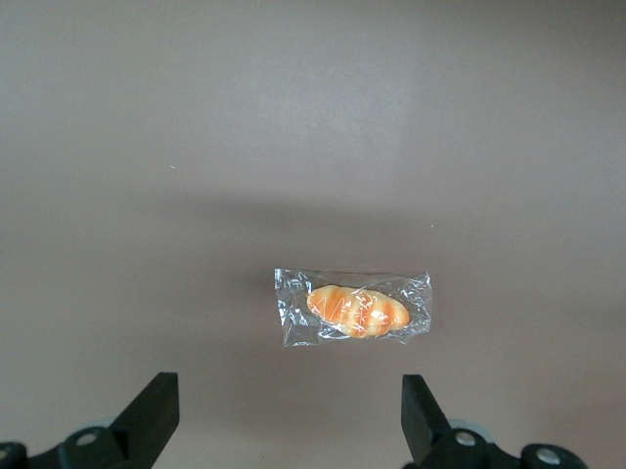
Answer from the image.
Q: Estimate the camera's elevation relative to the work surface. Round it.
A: 47 cm.
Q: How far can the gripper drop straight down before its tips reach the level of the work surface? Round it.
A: 32 cm.
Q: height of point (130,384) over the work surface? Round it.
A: 0 cm.
